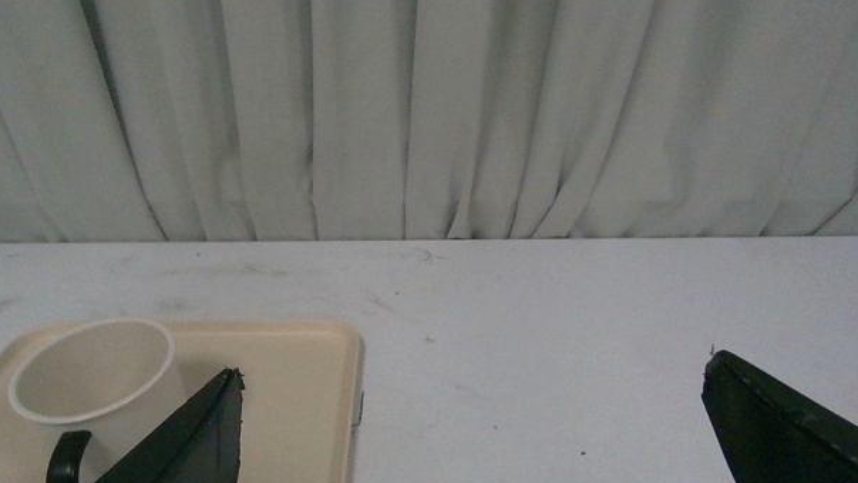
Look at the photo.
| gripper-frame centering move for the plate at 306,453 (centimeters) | left by 8 and down by 26 |
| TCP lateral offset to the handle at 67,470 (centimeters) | left by 19 |
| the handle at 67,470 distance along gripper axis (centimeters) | 12 |
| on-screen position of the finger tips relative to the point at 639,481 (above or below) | above |
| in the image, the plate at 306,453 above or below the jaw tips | below |
